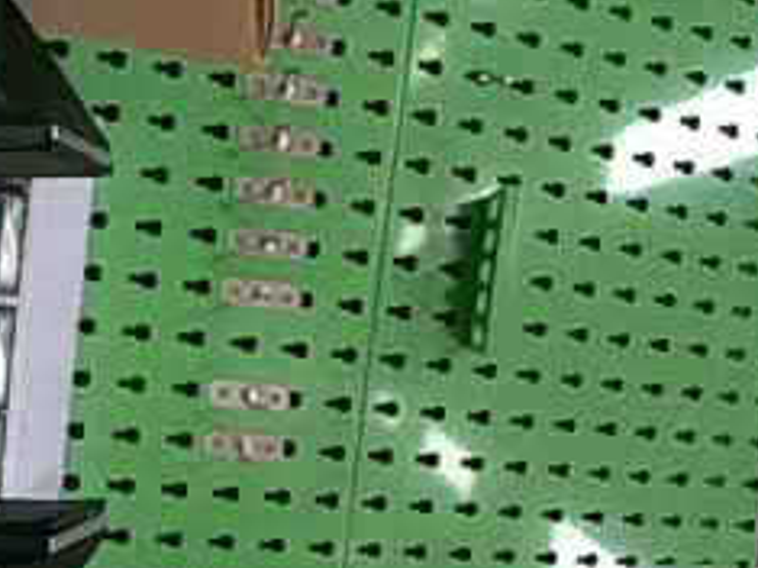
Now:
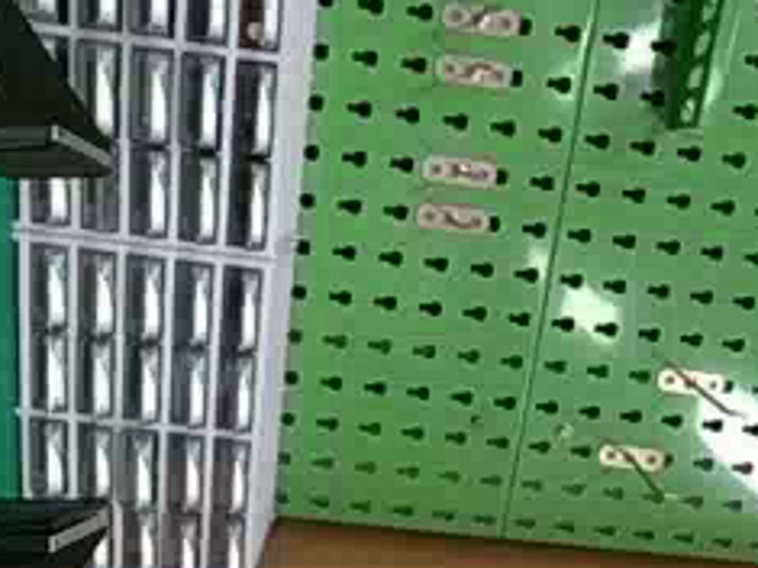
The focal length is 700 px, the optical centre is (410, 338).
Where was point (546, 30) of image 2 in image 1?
[335, 254]
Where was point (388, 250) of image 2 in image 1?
[171, 481]
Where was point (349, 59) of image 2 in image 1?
[126, 281]
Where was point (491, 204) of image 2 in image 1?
[286, 429]
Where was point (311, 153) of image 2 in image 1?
[81, 380]
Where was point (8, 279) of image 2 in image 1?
out of view
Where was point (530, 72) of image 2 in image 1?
[321, 294]
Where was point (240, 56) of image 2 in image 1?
out of view
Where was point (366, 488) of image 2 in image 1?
out of view
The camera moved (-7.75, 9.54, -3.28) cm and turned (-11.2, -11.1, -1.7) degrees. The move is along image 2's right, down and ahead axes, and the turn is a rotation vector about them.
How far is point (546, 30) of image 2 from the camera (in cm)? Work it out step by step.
In image 1: (335, 254)
Lens distortion: small
Corrected for the turn = (335, 254) rotated by (11.2, 11.1, 1.7) degrees = (476, 110)
Disparity in y = 110 − 30 = 80 px
Pixels from centre = 110 − 338 = -228 px
Depth = (focal length × move down − pixels from centre × move ahead) ÷ disparity = (700 × 9.54 − (-228) × (-3.28)) ÷ 80 = (6678 − 747.84) ÷ 80 = 5930.16 ÷ 80 = 74.1 cm
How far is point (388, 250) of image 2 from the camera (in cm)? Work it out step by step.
In image 1: (171, 481)
Lens distortion: small
Corrected for the turn = (171, 481) rotated by (11.2, 11.1, 1.7) degrees = (316, 334)
Disparity in y = 334 − 250 = 84 px
Pixels from centre = 334 − 338 = -4 px
Depth = (focal length × move down − pixels from centre × move ahead) ÷ disparity = (700 × 9.54 − (-4) × (-3.28)) ÷ 84 = (6678 − 13.12) ÷ 84 = 6664.88 ÷ 84 = 79.3 cm
